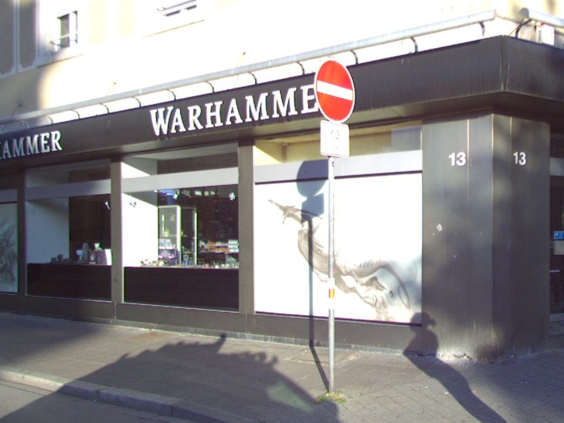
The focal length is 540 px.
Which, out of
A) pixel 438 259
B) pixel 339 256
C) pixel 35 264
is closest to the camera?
pixel 438 259

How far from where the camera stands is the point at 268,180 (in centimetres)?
810

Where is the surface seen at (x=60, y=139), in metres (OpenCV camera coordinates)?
(-3.81, -1.20, 10.06)

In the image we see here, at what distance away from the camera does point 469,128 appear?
20.5ft

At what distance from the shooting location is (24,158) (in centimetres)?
1105

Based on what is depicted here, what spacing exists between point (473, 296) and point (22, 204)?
987 centimetres

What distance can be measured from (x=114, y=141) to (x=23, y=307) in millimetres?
4911

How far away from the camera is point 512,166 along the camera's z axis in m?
6.12

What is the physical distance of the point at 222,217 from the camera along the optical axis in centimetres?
1652

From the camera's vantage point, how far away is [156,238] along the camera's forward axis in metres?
10.8

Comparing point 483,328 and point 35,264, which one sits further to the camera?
point 35,264

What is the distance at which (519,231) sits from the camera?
6076 millimetres

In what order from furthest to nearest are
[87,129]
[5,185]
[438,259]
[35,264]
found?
[5,185] > [35,264] > [87,129] > [438,259]

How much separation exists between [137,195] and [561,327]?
7.65 metres

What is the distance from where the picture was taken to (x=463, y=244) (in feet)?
20.4

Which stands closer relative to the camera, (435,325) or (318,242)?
(435,325)

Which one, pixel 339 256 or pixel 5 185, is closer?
pixel 339 256

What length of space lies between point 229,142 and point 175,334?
3256 millimetres

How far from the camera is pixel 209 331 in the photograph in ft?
28.7

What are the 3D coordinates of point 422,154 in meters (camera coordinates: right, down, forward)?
(1.77, -0.70, 6.63)

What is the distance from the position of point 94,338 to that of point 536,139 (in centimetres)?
748

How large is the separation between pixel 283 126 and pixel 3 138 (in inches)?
261

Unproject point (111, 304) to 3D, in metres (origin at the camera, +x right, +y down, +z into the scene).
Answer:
(-3.06, 1.66, 10.21)
